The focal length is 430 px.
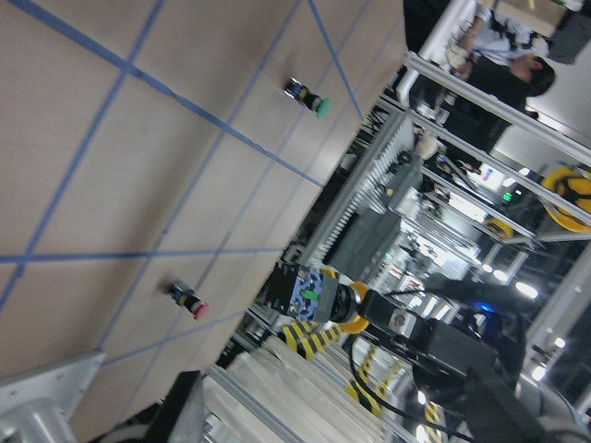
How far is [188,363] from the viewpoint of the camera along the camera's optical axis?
1.245 metres

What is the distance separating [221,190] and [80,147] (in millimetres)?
343

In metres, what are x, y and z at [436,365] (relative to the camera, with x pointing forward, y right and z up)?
(0.384, 0.124, -0.128)

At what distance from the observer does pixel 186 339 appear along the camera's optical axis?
1109 mm

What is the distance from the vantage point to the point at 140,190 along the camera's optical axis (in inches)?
23.10

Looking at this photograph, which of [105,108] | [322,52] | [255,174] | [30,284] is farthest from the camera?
[255,174]

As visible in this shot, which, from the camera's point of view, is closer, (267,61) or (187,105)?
(187,105)

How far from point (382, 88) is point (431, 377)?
3.428 ft

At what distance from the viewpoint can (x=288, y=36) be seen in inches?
26.49

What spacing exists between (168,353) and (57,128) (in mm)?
763

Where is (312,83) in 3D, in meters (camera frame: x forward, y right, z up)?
(0.845, 0.029, 0.276)

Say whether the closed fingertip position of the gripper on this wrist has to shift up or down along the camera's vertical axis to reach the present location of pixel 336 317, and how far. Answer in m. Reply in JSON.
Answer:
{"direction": "down", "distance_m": 0.030}

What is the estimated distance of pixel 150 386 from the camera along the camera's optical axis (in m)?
1.084

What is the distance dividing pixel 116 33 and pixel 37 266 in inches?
11.19

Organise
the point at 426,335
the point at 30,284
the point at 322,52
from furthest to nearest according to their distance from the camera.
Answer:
the point at 322,52 > the point at 30,284 > the point at 426,335

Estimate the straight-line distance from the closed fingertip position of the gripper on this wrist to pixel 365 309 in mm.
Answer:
231

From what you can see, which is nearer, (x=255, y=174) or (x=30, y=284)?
(x=30, y=284)

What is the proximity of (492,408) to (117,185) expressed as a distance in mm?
516

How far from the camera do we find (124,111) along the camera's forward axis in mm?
478

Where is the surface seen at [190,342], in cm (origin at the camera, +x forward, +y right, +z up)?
(115.9, -29.0, -32.4)

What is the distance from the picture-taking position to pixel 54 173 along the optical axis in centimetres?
44.6

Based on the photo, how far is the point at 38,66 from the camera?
0.366 meters

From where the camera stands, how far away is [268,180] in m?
0.951

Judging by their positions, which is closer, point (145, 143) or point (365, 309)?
point (365, 309)

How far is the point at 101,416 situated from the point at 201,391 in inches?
37.37

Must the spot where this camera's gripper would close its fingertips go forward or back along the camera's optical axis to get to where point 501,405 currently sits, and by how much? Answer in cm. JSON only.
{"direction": "back", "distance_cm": 4.2}

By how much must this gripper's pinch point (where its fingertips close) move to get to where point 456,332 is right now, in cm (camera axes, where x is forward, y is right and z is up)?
(22.7, 13.1, -4.2)
